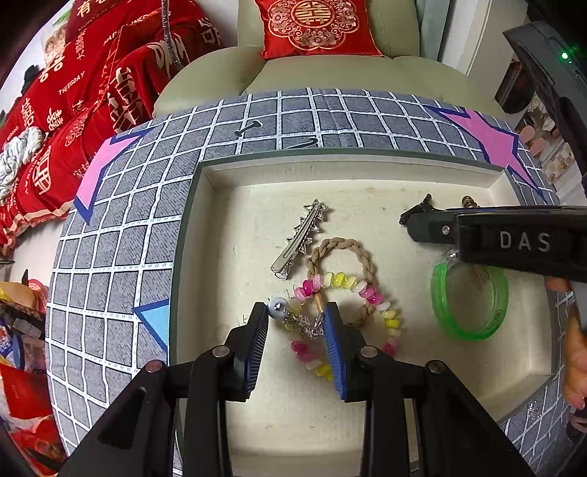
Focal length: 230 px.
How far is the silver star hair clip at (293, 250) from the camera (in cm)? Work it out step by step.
Actual size ~ 6.1 cm
Endpoints: (278, 278), (320, 202)
Size in the image = sqrt((320 - 278)**2 + (278 - 202)**2) = 87 px
Depth = focal length * actual size / size in the image = 230 * 6.1 / 87 = 16.1 cm
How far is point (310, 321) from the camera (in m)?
0.130
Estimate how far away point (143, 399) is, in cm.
4.7
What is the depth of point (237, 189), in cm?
17.5
